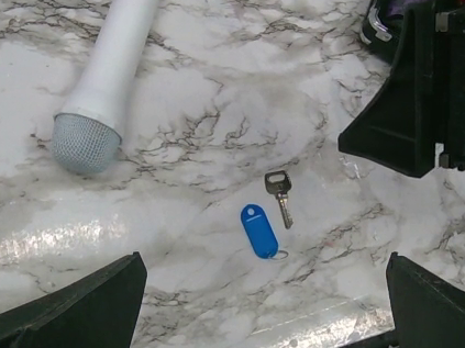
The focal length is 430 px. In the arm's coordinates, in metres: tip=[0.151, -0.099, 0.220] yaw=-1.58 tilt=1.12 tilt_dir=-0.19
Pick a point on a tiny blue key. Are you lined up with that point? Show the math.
Tiny blue key: pixel (259, 232)
Where the gripper would land if it went straight down: (185, 290)
Offset right in the picture ≈ 0.061 m
Offset up in the picture ≈ 0.050 m
Picture right, in the arm's axes = (cos(yaw), sin(yaw)) = (cos(-1.58), sin(-1.58)) = (-0.009, -1.000)
Picture up, in the arm's axes = (-sin(yaw), cos(yaw)) = (1.000, -0.009)
Move = offset right × picture right + offset up × picture up = 0.061 × (-0.009, -1.000) + 0.050 × (1.000, -0.009) = (0.049, -0.061) m
Target = tip + move = (0.151, -0.099) + (0.049, -0.061) = (0.200, -0.160) m
Length of the move = √(0.049² + (-0.061)²) = 0.078 m
Lined up (within 0.02 m)? 0.078 ≥ 0.02, so no
